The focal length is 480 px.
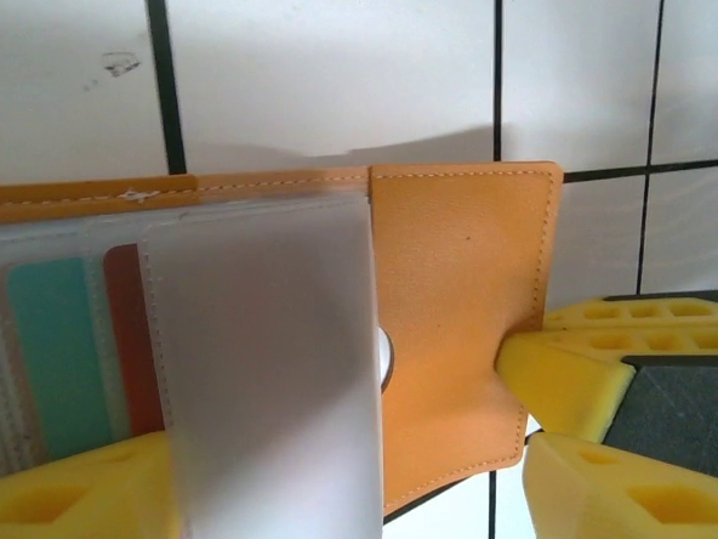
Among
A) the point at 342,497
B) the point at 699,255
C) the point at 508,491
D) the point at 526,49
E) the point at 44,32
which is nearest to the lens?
the point at 44,32

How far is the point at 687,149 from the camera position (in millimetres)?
228

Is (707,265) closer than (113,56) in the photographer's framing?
No

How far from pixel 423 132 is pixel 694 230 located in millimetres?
190

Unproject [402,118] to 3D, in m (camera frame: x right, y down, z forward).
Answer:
(0.012, -0.040, 0.130)

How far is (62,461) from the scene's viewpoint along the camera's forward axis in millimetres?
76

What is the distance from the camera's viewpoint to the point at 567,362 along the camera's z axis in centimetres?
13.0

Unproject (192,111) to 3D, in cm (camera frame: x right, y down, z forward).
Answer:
(-3.4, -3.3, 9.9)

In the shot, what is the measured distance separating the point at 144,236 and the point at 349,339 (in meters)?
0.049

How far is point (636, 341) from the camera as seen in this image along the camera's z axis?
13.4 cm

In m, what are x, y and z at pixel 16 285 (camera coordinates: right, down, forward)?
(-0.055, 0.003, 0.075)

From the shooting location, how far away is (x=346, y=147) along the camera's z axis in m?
0.121

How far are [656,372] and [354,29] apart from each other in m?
0.111

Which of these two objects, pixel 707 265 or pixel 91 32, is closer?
pixel 91 32

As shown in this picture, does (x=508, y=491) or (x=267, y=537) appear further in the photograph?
(x=508, y=491)

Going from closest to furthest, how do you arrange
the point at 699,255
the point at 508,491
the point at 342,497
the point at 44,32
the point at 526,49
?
the point at 44,32 → the point at 342,497 → the point at 526,49 → the point at 508,491 → the point at 699,255

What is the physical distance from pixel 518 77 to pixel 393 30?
51 millimetres

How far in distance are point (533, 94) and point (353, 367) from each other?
0.363 ft

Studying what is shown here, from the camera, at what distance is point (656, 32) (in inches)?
7.75

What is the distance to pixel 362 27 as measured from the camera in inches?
4.68

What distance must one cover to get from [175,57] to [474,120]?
0.087m

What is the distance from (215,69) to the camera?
0.329 ft

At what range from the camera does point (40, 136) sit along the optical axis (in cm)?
8.4
